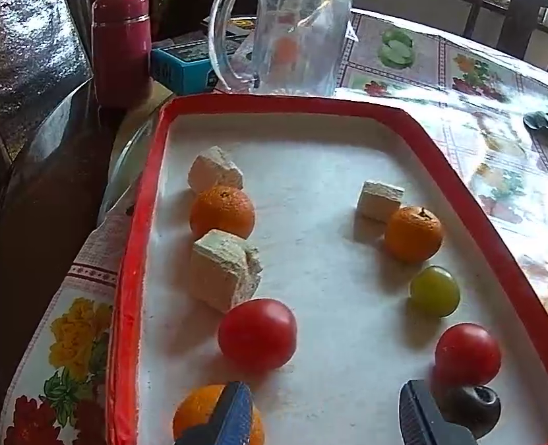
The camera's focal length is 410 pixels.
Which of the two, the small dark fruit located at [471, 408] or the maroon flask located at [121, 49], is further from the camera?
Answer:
The maroon flask.
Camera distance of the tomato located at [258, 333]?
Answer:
About 6.4 inches.
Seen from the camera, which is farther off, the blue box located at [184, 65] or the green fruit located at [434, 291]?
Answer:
The blue box.
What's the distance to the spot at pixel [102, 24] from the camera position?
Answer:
About 15.2 inches.
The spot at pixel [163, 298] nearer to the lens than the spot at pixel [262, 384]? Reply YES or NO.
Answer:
NO.
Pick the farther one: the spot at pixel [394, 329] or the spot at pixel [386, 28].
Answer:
The spot at pixel [386, 28].
